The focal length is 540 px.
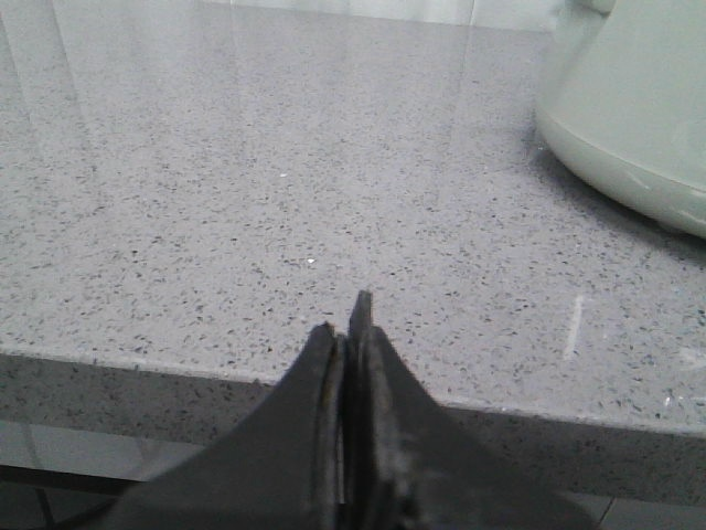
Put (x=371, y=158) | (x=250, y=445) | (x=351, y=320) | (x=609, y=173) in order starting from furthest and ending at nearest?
(x=371, y=158) → (x=609, y=173) → (x=351, y=320) → (x=250, y=445)

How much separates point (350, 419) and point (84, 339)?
0.407 ft

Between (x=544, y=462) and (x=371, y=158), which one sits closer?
(x=544, y=462)

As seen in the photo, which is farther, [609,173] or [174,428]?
[609,173]

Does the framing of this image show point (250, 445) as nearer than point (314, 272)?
Yes

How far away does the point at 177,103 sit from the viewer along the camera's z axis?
1.323 ft

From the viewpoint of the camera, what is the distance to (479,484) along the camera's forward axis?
6.2 centimetres

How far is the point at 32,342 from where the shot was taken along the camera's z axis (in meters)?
0.19

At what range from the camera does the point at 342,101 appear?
431mm

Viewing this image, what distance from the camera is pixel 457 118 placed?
412 millimetres

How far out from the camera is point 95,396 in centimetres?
18.9

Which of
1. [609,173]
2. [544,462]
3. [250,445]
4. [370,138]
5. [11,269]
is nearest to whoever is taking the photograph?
[250,445]

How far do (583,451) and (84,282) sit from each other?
0.640ft

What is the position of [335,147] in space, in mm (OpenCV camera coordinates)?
(-12, -60, 351)

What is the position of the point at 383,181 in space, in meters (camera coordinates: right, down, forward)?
(0.017, -0.034, 0.313)

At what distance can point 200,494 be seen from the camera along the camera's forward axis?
5.7 centimetres

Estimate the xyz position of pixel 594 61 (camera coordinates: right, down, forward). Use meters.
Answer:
(0.119, -0.089, 0.270)

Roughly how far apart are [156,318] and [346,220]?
0.349ft

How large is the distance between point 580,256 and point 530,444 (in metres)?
0.11

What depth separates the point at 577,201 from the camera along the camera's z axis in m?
0.30

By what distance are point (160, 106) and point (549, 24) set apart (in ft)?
1.74

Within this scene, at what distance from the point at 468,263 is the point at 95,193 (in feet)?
0.63

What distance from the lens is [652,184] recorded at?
25.2 centimetres
